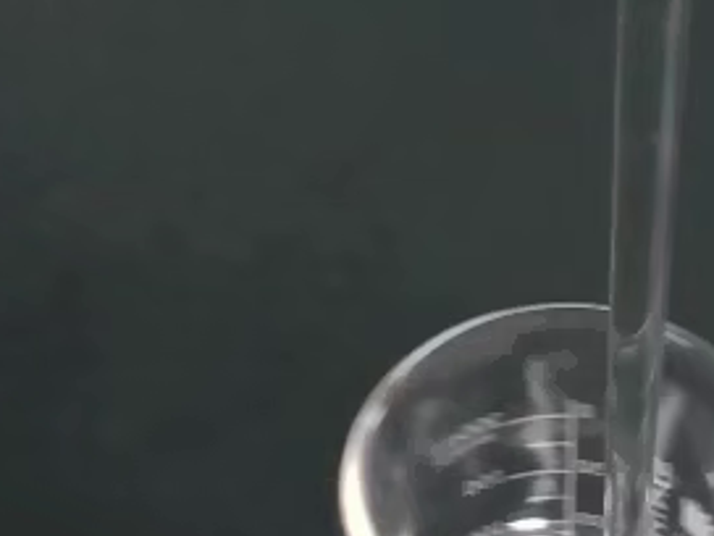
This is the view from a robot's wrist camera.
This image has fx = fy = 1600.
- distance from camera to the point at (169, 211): 417 mm
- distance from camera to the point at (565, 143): 421 mm
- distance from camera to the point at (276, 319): 389 mm
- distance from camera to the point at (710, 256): 390 mm
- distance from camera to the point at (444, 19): 460 mm
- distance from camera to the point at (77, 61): 461 mm
